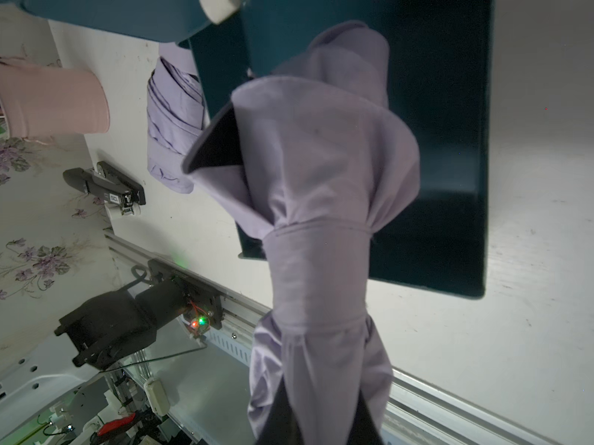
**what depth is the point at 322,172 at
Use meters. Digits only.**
0.070

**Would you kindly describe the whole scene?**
A bundle of lilac fabric fills the middle of the view, in front of a dark teal tray on a white surface. A second lilac bundle, a black stapler and a pink container are off to the left, near a floral-patterned surface. Metal rails and some equipment with small lights and cables can be seen towards the lower left.

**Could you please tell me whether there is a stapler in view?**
Yes, there is.

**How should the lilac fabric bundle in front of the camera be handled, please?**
Gently, keeping its folds together.

